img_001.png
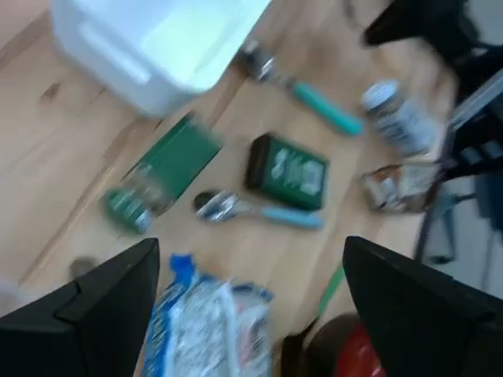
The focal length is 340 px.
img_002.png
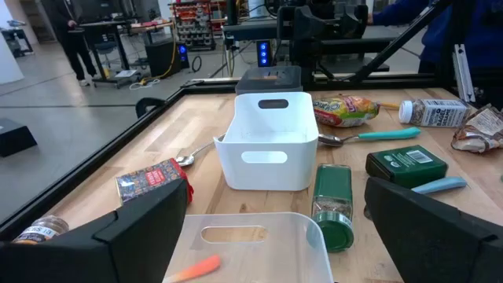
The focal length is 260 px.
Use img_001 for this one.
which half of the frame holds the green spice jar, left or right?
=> left
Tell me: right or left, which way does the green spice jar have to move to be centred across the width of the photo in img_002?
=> left
